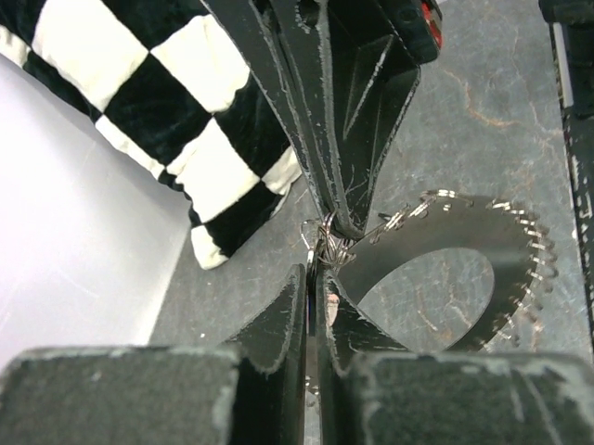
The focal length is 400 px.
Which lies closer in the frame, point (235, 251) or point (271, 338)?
point (271, 338)

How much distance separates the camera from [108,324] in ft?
2.45

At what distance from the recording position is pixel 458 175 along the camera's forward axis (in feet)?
1.74

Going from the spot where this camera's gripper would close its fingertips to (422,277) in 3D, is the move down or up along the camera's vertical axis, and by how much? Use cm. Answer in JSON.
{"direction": "down", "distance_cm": 4.9}

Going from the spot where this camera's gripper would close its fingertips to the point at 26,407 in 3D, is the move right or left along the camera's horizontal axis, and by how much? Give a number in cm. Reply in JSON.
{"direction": "left", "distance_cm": 2.7}

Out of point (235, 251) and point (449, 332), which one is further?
point (235, 251)

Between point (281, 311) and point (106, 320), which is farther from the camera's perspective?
point (106, 320)

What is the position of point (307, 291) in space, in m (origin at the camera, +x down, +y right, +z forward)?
(0.021, 0.003, 0.119)

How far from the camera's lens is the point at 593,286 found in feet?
1.23

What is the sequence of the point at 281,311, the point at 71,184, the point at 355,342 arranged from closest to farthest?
the point at 355,342 < the point at 281,311 < the point at 71,184

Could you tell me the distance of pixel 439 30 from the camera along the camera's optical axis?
163mm

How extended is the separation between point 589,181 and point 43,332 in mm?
805

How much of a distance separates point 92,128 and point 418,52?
2.507 ft

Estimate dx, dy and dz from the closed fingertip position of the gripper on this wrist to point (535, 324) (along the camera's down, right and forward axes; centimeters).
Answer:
(8.4, 23.4, 24.0)

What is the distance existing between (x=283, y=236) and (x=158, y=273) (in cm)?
31.7

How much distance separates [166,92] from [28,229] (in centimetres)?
32.0

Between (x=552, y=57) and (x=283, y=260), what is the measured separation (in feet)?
1.59

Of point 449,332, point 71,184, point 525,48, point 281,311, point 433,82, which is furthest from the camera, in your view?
point 71,184

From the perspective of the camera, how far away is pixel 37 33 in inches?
25.46

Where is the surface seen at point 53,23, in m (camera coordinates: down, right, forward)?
(-0.307, -0.375, 0.634)

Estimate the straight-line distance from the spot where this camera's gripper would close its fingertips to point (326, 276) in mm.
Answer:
19

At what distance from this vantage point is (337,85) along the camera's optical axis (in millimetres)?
147

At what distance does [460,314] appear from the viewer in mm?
439

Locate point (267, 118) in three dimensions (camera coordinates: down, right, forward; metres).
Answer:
(-0.171, -0.047, 0.661)

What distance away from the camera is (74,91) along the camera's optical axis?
2.315 feet

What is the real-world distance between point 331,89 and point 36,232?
70.8cm

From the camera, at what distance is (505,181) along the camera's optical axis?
1.586 feet
